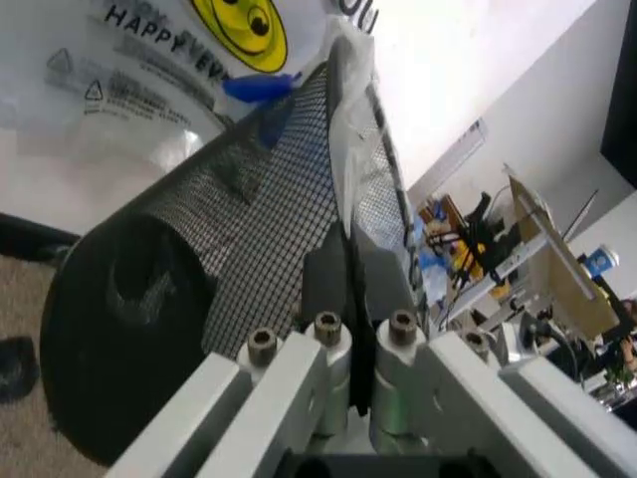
sensor-to-point (174, 81) distance - 34.6 cm
range to point (79, 123) - 31.3 cm
shallower of point (117, 56) and point (211, 76) - point (117, 56)
point (99, 51) behind point (23, 45) (depth) - 3.9 cm
point (507, 25) camera depth - 52.3 cm
point-to-point distance point (79, 123)–point (507, 25) - 61.0 cm
